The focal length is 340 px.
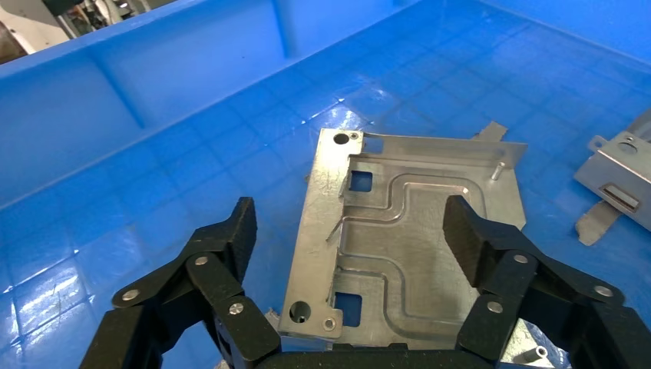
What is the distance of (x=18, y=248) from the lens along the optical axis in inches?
10.51

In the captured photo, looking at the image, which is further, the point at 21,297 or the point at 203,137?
the point at 203,137

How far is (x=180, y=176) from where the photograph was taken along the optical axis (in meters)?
0.300

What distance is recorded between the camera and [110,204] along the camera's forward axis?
0.942 feet

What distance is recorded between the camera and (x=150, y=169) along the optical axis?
309mm

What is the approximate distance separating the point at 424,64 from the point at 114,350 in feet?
1.250

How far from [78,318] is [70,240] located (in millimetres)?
74

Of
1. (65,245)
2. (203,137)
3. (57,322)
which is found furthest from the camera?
(203,137)

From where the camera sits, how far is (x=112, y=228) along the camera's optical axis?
0.887ft

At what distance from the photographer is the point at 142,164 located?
314 millimetres

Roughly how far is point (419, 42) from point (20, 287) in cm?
44.9

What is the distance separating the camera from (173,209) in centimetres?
27.7

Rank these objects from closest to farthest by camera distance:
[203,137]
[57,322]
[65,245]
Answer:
[57,322], [65,245], [203,137]

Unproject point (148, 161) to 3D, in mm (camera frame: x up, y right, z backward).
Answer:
(25, -169, -316)

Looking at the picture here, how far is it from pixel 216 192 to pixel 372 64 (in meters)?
0.228

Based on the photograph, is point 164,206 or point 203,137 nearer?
point 164,206

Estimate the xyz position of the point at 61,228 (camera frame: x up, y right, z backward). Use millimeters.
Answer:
(-33, -220, -276)

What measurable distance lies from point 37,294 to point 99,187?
9.9cm

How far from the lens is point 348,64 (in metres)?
0.388

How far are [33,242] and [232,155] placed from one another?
0.571ft

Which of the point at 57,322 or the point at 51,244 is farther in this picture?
the point at 51,244

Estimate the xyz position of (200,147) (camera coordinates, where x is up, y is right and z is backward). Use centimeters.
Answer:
(3.9, -12.1, -32.1)

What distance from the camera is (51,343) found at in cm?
21.7
